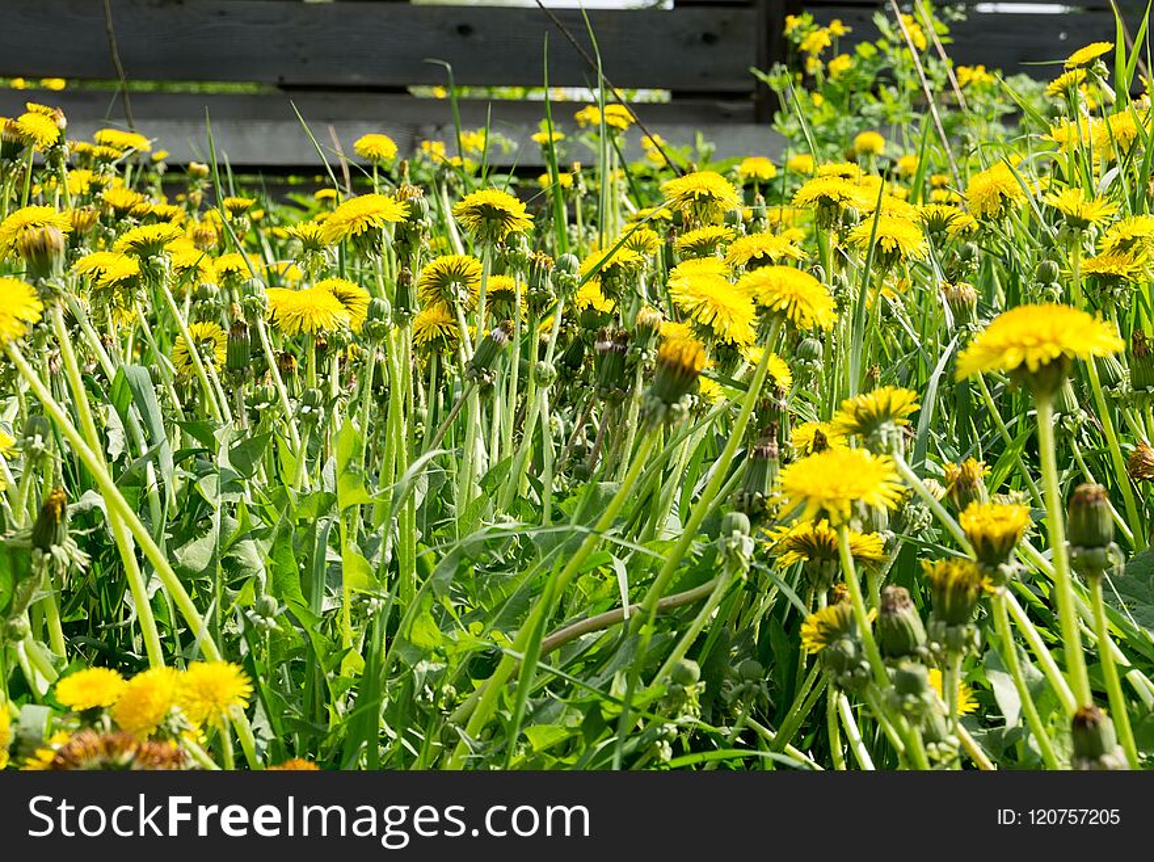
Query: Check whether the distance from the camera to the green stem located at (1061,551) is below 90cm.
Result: yes
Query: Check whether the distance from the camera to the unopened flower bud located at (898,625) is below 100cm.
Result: yes
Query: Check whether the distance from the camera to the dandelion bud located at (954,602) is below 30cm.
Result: no
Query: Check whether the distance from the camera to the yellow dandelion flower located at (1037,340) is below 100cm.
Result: yes
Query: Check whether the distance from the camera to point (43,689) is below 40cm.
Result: no
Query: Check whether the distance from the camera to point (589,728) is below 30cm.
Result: no
